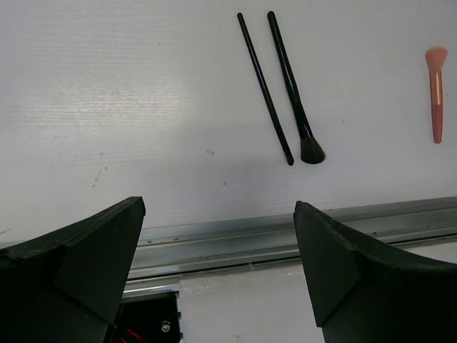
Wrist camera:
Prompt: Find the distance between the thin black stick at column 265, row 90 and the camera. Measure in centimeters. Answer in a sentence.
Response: The thin black stick at column 265, row 90 lies at roughly 31.3 centimetres from the camera.

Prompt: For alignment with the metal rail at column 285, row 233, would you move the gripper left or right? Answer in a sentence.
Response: In the photo, the metal rail at column 285, row 233 is found to the right of the gripper.

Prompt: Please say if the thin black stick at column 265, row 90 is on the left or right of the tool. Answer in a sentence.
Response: Compared with the jaws, the thin black stick at column 265, row 90 is off to the right.

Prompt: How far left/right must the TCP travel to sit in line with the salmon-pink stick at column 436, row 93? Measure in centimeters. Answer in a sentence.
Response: The lateral move that lines the hand up with the salmon-pink stick at column 436, row 93 is 26.3 centimetres right.

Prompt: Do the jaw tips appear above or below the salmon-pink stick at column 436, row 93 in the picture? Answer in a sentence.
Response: In the picture, the jaw tips are below the salmon-pink stick at column 436, row 93.

